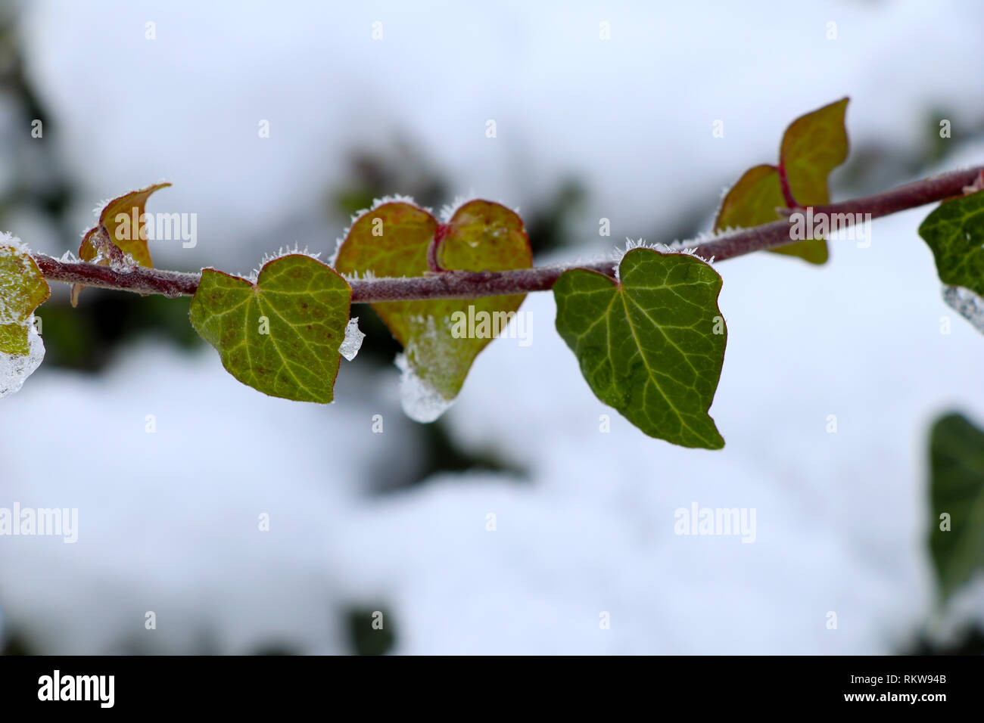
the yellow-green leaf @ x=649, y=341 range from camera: 20 cm
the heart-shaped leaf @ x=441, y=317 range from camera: 24 cm
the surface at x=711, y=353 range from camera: 19 cm
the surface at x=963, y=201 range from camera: 22 cm
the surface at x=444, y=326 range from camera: 23 cm
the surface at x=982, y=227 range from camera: 22 cm
